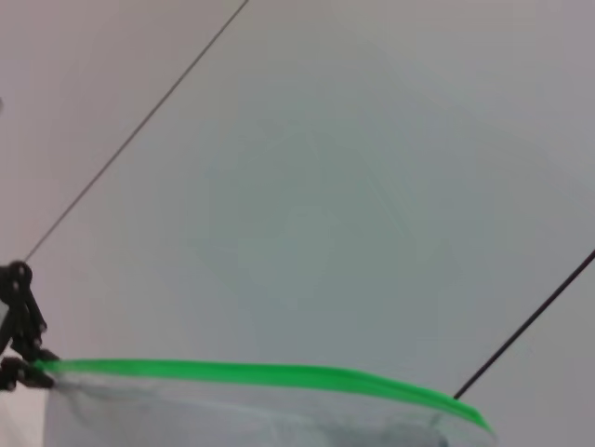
How far is point (232,101) from me, looking through this camera? [metres] Reply in plain English.
The depth of point (232,101) is 0.521 meters.

Estimate the distance from the camera to point (23,196). [metres] Reply in plain English.
In this image, the depth of point (23,196) is roughly 0.557 meters.

Need depth of point (182,243) from the camera. [metres] Reply in plain English.
The scene depth at point (182,243) is 0.519 meters.

Checking: how far is point (127,209) from my camera right now? [metres] Reply in plain English.
Relative to the camera, point (127,209) sits at a depth of 0.537 meters.

